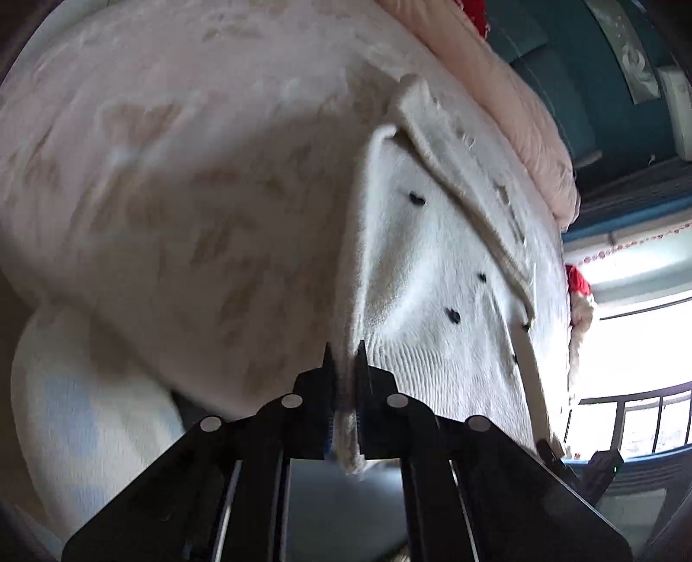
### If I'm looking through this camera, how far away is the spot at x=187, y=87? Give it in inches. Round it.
around 6 inches

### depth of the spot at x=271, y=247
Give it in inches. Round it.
around 7 inches

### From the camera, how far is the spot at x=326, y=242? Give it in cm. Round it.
around 21 centimeters

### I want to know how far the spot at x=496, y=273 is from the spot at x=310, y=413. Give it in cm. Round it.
around 38 centimeters

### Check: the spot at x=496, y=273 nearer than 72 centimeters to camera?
yes

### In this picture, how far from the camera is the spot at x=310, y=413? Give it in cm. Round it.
around 7 centimeters

